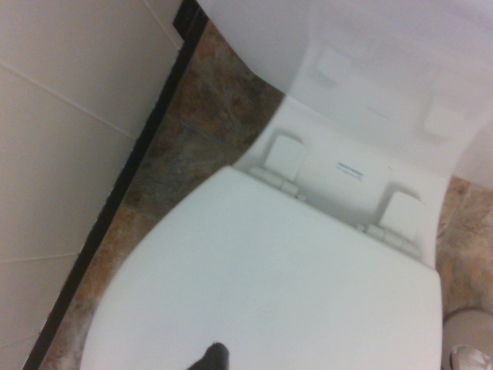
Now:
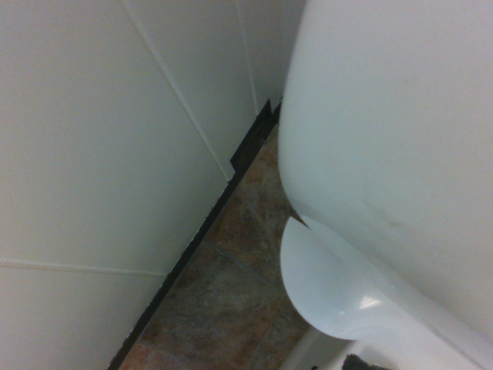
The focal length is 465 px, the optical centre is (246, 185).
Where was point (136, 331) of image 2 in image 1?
[118, 195]
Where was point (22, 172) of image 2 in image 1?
out of view
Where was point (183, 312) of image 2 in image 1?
[159, 180]
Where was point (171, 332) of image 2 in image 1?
[151, 198]
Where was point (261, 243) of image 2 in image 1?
[221, 113]
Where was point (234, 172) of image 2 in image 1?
[182, 40]
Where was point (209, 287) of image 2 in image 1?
[179, 157]
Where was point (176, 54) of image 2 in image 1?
out of view
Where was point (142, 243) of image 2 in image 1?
[97, 88]
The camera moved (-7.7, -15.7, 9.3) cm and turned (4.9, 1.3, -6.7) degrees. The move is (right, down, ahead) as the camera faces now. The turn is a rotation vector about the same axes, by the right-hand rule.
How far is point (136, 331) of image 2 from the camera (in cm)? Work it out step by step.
Match in image 1: (118, 195)
Lens distortion: small
Corrected for the turn = (118, 195) rotated by (-4.9, -1.3, 6.7) degrees = (103, 219)
Shift in y = 219 - 331 = -112 px
Pixels from centre = 219 - 185 = 34 px
Depth = (focal length * move down - pixels from centre * move ahead) / shift = (465 * (-15.7) - 34 * 9.3) / (-112) = (-7300.5 - 316.2) / (-112) = -7616.7 / (-112) = 68.0 cm
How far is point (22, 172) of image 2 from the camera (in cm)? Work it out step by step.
Match in image 1: out of view, so can't triangulate
Estimated depth: about 27.7 cm
